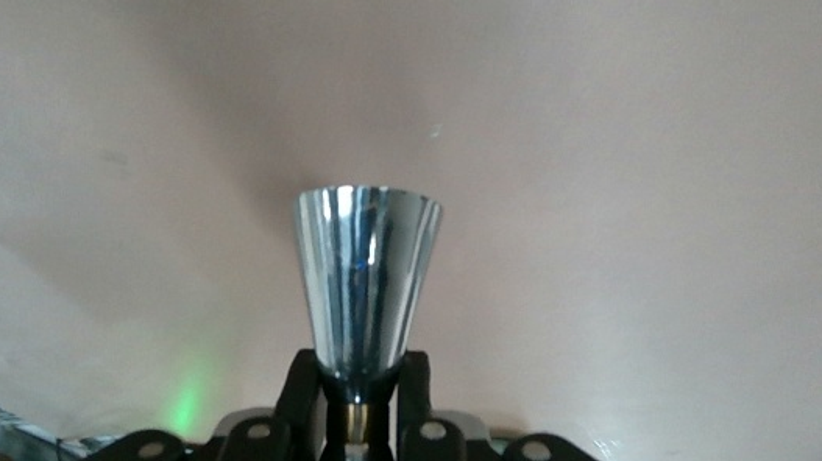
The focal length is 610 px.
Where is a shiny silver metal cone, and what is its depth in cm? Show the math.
Position in the image: (367, 237)
Endpoints: (326, 374), (373, 186)
Size in the image = √((373 - 326)² + (374 - 186)²) = 194 px
Real size ≈ 4.6 cm
Depth = focal length · real size / size in the image = 610 · 4.6 / 194 = 14.5 cm
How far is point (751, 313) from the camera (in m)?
0.594
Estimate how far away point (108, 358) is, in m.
0.732
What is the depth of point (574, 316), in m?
0.614
